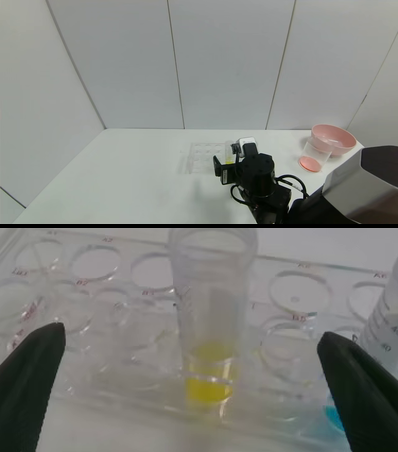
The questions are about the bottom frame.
Point column 219, row 416 appears at a camera distance of 21.2 cm.
From the lens, point column 31, row 338 is about 10.1 cm away.
Point column 260, row 434 lies at roughly 20.7 cm from the camera.
How much farther point column 155, row 450 is than point column 12, row 397 from the camera: 11.9 cm.
From the lens, point column 127, row 429 is about 20.6 cm away.
From the viewpoint of this photo, point column 25, row 303 is 26.8 cm away.
